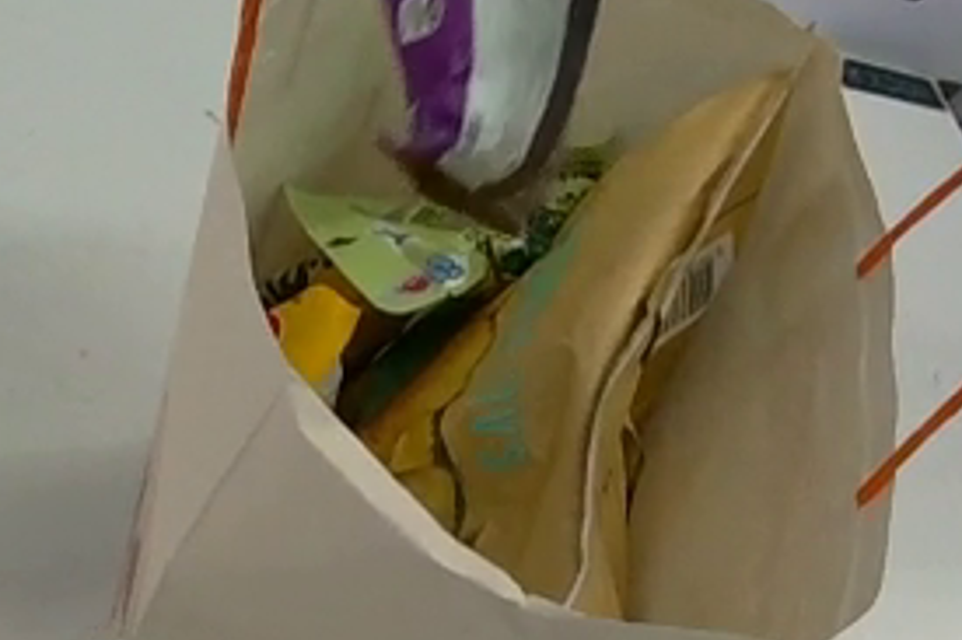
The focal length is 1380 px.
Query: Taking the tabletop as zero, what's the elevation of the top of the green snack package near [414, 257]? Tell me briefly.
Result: Its top is 0.219m up.
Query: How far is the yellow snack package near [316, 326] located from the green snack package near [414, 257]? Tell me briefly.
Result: About 0.033m apart.
